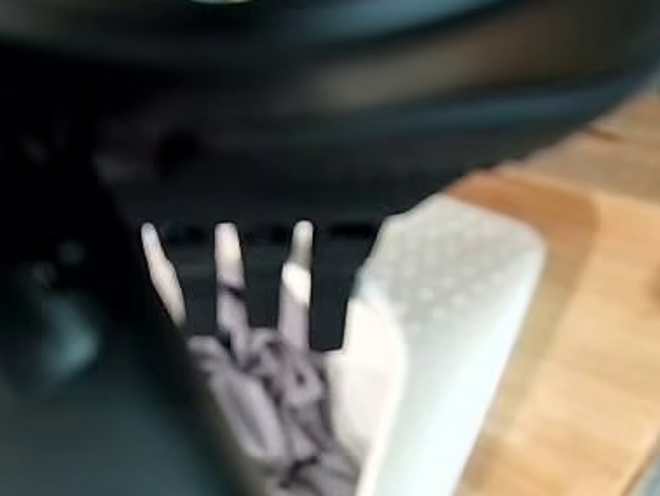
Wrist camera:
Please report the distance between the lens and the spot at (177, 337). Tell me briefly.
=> 6.0 centimeters from the camera.
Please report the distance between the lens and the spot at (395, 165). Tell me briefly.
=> 6.6 centimeters from the camera.
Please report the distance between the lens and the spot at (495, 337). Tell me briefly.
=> 26.5 centimeters from the camera.
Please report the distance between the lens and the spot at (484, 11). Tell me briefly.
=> 5.1 centimeters from the camera.
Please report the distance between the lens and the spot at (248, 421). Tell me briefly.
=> 39.8 centimeters from the camera.
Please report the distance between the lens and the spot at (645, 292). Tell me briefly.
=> 24.6 centimeters from the camera.
